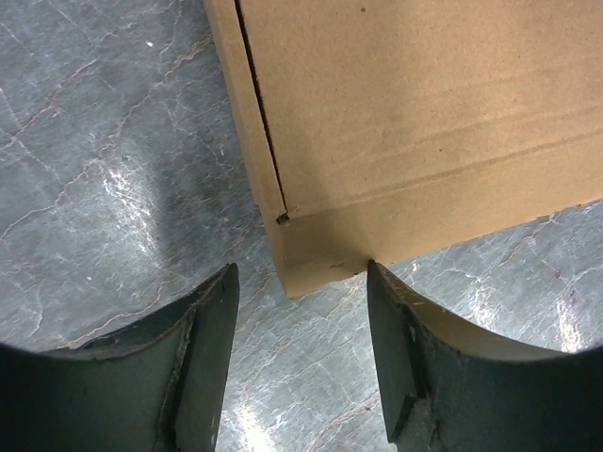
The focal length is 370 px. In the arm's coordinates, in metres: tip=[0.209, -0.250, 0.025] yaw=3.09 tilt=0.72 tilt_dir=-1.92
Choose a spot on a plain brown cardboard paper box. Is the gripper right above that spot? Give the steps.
Plain brown cardboard paper box: pixel (409, 127)
Spot straight below the gripper: (301, 275)
Gap right in the picture ≈ 0.027 m
Gap up in the picture ≈ 0.056 m
Picture right, in the arm's axes = (cos(yaw), sin(yaw)) = (cos(3.09), sin(3.09)) = (-0.999, 0.052)
Picture up, in the arm's axes = (-sin(yaw), cos(yaw)) = (-0.052, -0.999)
Move = gap right × picture right + gap up × picture up = 0.027 × (-0.999, 0.052) + 0.056 × (-0.052, -0.999) = (-0.030, -0.055) m
Goal = tip + move = (0.209, -0.250) + (-0.030, -0.055) = (0.179, -0.305) m
Length of the move = √((-0.030)² + (-0.055)²) = 0.063 m
Lined up (within 0.02 m)? 0.063 ≥ 0.02, so no
